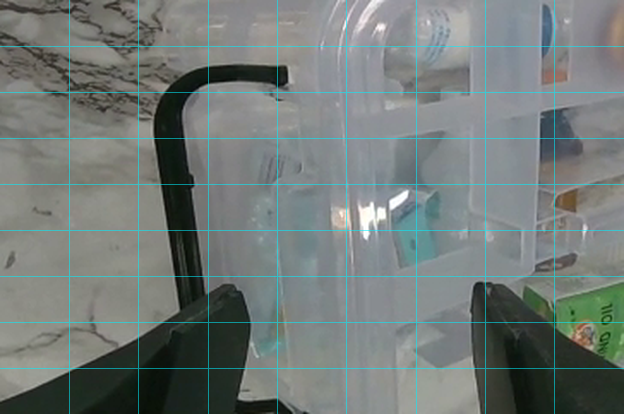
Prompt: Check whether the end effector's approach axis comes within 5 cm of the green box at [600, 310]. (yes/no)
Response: no

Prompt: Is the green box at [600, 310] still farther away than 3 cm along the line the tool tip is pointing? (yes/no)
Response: yes

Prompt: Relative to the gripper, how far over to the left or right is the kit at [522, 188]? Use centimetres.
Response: 4.5 cm right

